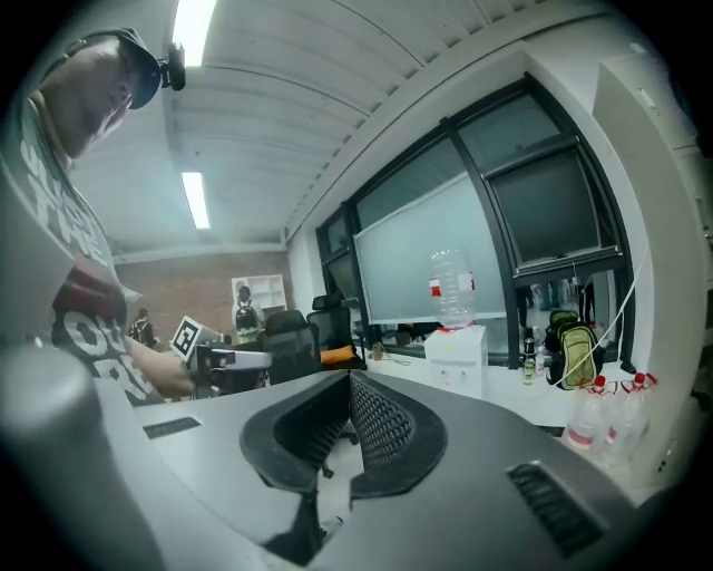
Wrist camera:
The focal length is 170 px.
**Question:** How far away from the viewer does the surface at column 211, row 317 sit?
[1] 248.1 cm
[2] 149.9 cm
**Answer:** [1]

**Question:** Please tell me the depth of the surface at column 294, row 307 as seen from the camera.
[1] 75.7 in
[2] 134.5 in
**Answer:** [2]

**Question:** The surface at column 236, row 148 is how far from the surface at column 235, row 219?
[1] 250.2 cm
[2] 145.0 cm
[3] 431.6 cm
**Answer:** [2]

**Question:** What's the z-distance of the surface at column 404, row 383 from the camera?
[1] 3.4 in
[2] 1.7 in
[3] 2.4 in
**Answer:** [1]

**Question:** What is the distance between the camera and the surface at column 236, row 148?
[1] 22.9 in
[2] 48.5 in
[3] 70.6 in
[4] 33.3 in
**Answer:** [2]

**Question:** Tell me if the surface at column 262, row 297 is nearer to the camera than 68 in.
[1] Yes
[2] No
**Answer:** [2]

